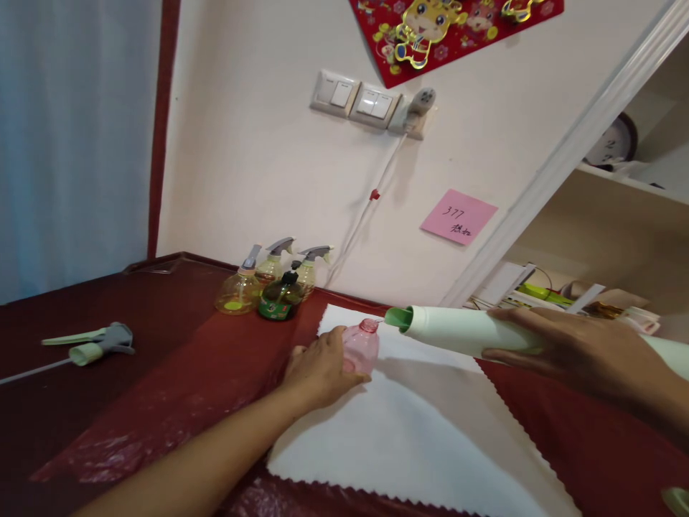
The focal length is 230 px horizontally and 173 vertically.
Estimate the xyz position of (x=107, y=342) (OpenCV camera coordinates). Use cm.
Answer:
(-33.4, 15.6, 32.5)

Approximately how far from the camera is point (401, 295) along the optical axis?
638 millimetres

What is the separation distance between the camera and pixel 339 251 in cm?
60.9

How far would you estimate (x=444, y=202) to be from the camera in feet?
1.786

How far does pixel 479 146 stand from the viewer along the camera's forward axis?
1.627ft

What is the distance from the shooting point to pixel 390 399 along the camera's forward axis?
352 mm

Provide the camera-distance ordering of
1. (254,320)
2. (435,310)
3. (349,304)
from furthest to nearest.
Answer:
(349,304), (254,320), (435,310)

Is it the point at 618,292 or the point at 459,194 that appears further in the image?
the point at 618,292

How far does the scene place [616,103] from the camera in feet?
1.444

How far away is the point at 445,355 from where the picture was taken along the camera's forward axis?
504mm

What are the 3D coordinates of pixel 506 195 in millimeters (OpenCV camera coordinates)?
(389, -198, 534)

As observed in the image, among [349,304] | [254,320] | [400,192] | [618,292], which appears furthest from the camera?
[618,292]

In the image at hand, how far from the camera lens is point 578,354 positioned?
0.185 meters

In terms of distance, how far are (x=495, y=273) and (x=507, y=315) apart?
0.527 metres

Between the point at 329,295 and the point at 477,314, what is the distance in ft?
1.329

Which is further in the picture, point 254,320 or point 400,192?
point 400,192

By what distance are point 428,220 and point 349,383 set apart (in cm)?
47.7

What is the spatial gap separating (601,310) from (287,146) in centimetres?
143.8

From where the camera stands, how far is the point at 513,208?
0.544 m

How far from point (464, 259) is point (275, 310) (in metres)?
0.499

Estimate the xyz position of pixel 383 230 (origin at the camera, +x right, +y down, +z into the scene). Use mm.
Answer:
(101, -95, 575)

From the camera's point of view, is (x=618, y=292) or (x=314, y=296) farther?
(x=618, y=292)

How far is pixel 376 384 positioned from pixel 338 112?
0.688 metres
